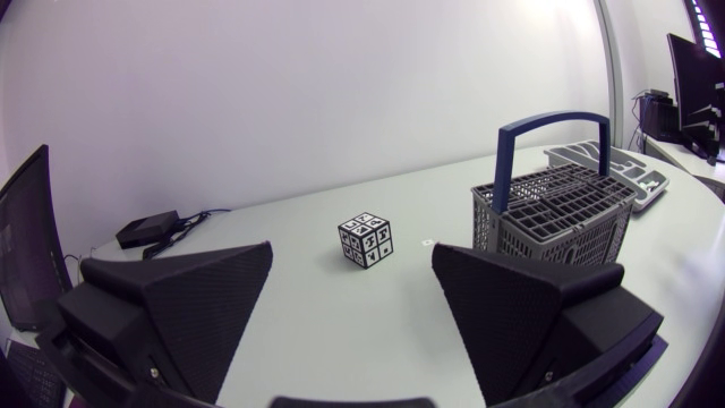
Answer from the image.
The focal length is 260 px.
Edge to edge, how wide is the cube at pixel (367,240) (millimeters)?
The width of the cube at pixel (367,240) is 86 mm.
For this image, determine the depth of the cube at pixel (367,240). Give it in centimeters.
In this image, the depth of the cube at pixel (367,240) is roughly 37.9 cm.
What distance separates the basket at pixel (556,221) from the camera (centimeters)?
The basket at pixel (556,221) is at a depth of 19.1 cm.
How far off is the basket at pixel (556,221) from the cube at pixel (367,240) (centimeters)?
The straight-line distance between the cube at pixel (367,240) and the basket at pixel (556,221) is 26.2 cm.
